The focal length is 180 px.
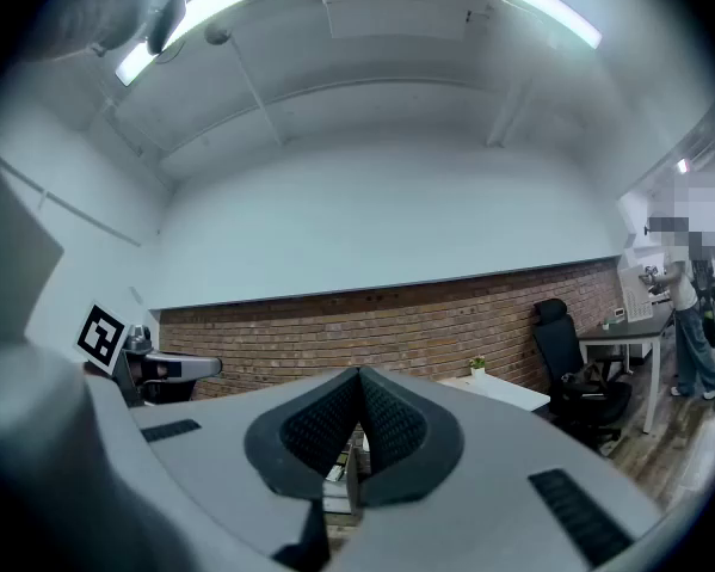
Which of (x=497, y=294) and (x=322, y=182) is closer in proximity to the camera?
(x=497, y=294)

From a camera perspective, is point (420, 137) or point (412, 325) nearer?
point (412, 325)

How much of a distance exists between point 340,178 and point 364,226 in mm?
510

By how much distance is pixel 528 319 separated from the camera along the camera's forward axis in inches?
42.06

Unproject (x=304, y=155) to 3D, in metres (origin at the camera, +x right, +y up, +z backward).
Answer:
(-0.498, 1.217, -1.440)

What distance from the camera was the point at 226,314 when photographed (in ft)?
4.343

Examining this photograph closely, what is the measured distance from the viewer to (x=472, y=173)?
125.0 centimetres

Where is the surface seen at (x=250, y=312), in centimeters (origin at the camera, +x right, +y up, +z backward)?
(-84.8, -21.0, -130.6)

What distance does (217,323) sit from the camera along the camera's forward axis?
1316mm

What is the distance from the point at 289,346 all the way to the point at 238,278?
25.16 inches

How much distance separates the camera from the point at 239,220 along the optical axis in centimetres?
135.5

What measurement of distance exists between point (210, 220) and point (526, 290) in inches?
112.50

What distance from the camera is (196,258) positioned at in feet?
4.354

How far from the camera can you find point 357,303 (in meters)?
1.240

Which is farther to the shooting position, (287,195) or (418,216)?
(287,195)

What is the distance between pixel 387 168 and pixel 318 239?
829mm

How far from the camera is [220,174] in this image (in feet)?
5.071

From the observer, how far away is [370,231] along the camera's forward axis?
1203 mm

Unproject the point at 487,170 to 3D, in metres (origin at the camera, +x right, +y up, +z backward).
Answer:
(1.182, 1.051, -1.250)

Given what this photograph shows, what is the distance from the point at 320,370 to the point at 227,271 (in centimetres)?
103.8

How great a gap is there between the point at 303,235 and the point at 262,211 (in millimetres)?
492
